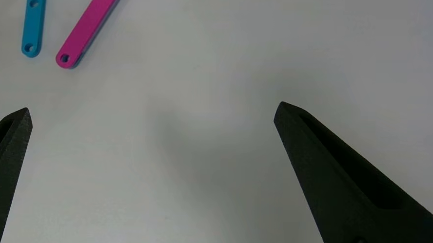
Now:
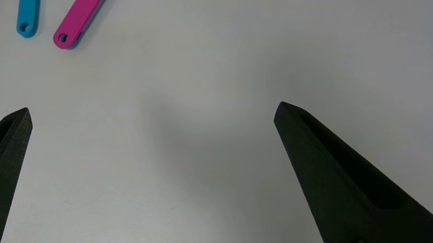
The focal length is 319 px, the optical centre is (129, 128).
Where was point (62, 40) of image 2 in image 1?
[64, 60]
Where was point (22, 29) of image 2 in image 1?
[26, 50]
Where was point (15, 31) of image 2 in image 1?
[20, 52]
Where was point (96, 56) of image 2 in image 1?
[96, 75]
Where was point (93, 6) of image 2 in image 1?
[93, 29]
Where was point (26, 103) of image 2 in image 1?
hidden
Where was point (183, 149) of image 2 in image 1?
[177, 162]
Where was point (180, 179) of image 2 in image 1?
[174, 190]
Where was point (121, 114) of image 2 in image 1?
[119, 129]
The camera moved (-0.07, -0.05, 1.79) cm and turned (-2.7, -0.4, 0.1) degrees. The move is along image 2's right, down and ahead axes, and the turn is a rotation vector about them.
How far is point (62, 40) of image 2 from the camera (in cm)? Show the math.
Same point in image 1: (64, 60)
Lens distortion: small
With the camera's turn undone = (64, 60) rotated by (2.7, 0.4, -0.1) degrees = (65, 44)
Shift in y = 44 - 40 = 4 px, too small to triangulate
Depth by eye ~ 28.8 cm
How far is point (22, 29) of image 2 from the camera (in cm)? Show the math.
Same point in image 1: (26, 50)
Lens distortion: small
With the camera's turn undone = (26, 50) rotated by (2.7, 0.4, -0.1) degrees = (27, 34)
Shift in x = 27 - 22 = 5 px, too small to triangulate
Depth by eye ~ 30.3 cm
